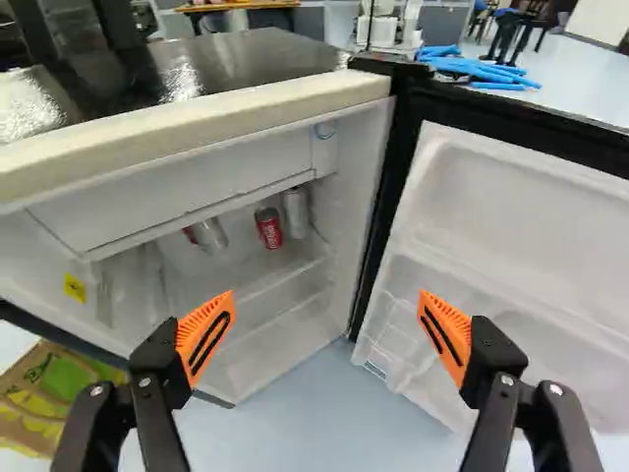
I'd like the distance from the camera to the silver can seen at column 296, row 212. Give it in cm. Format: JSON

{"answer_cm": 55.7}

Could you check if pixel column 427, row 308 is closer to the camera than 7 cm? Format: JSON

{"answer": false}

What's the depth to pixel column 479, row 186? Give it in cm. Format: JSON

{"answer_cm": 27.0}

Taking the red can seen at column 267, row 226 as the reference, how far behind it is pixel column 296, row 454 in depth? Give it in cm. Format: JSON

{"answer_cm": 10.0}

